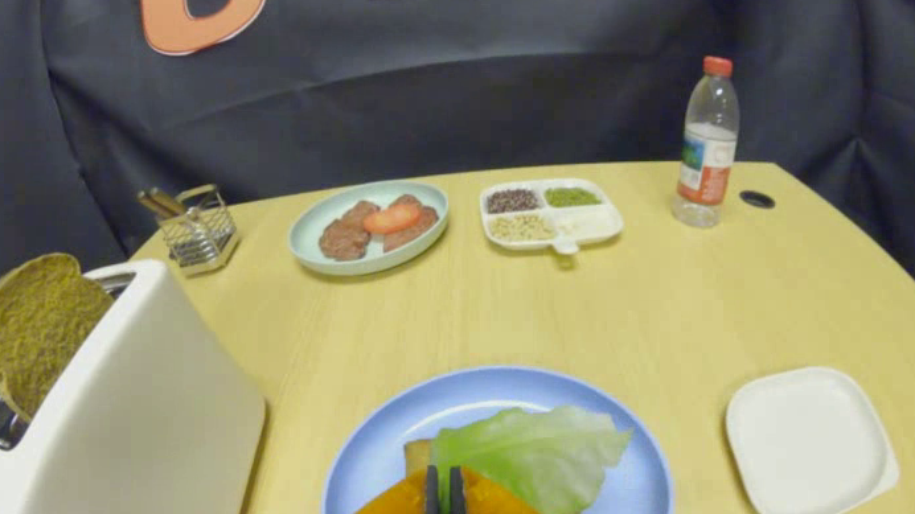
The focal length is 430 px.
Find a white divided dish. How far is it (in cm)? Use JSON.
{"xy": [581, 223], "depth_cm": 48.3}
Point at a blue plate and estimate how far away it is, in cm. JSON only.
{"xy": [456, 399], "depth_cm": 30.0}
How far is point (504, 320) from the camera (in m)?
0.385
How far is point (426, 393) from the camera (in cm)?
29.8
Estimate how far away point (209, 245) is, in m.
0.493
